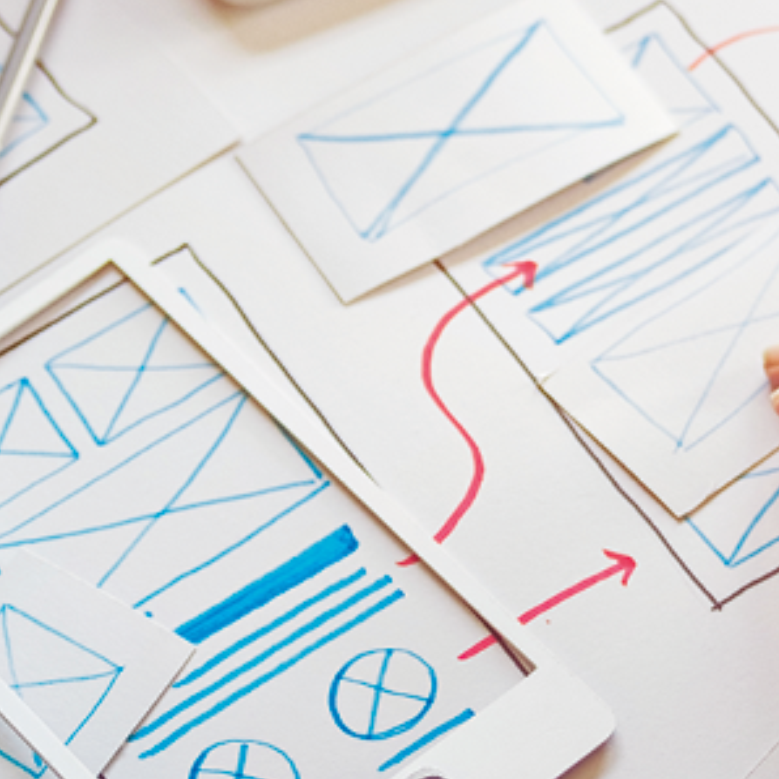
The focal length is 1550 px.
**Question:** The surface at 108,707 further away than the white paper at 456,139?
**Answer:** no

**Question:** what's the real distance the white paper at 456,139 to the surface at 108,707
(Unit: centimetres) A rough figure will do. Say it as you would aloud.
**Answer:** nineteen centimetres

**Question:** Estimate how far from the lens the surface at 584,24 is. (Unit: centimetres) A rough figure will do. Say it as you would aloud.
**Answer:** forty-seven centimetres

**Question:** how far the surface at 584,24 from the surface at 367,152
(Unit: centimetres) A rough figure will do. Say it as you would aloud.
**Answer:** eight centimetres

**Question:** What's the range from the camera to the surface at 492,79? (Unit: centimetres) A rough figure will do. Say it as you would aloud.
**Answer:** forty-seven centimetres

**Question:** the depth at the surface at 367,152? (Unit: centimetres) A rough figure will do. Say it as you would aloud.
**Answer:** forty-six centimetres

